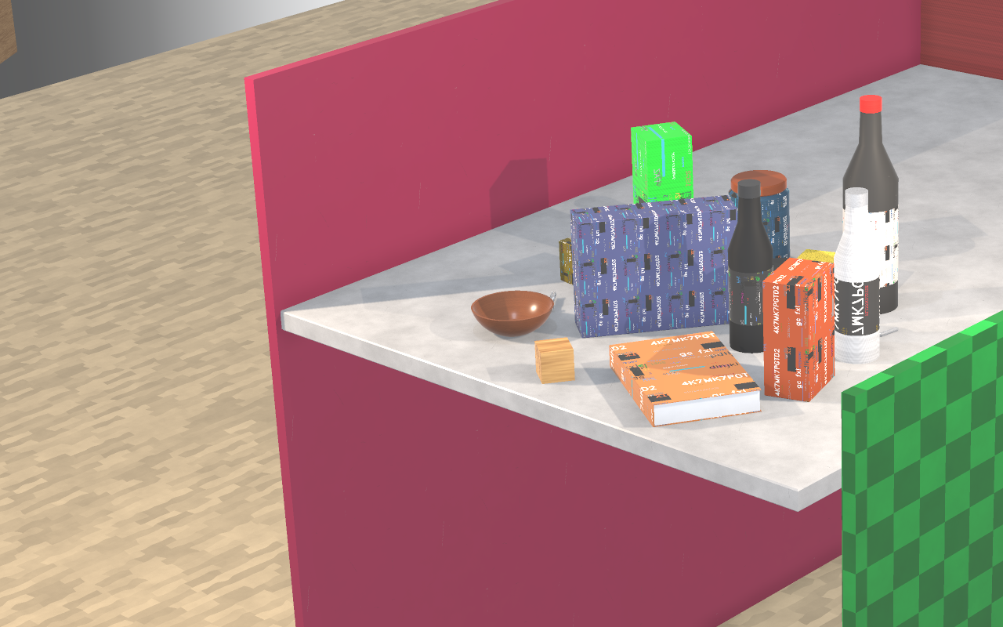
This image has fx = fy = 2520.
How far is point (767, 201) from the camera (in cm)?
361.4
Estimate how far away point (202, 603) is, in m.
4.74
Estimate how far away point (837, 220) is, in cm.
384.9
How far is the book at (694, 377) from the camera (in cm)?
322.2
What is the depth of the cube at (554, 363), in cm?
334.0
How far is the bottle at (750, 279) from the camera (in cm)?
344.7
